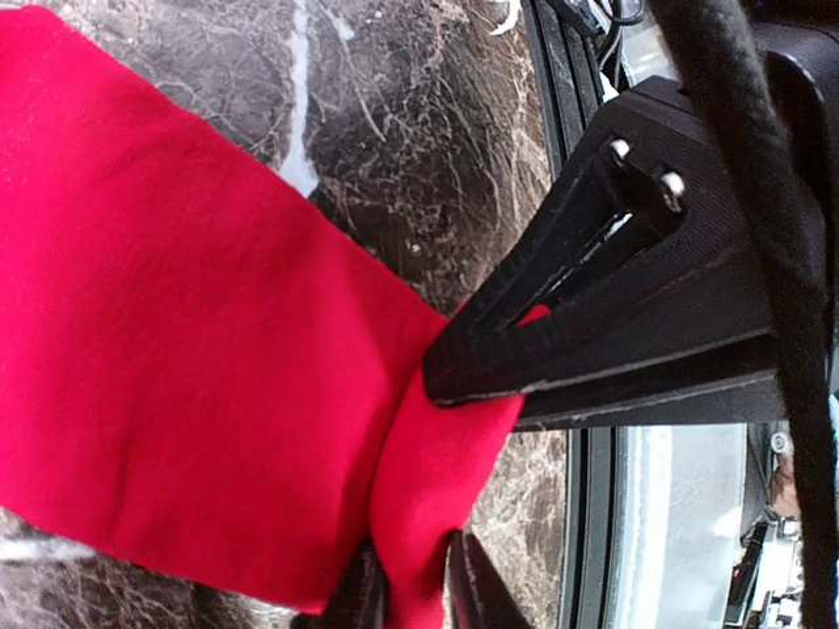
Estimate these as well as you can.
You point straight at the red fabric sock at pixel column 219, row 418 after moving 0.04m to the left and 0.04m up.
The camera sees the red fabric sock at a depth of 0.07m.
